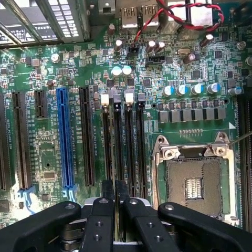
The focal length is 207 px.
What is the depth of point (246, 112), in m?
0.189
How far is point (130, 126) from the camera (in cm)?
19.2
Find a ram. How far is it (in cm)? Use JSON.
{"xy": [107, 141], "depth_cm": 19.4}
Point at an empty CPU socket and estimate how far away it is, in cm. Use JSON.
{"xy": [193, 183], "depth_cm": 19.3}
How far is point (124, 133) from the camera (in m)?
0.194
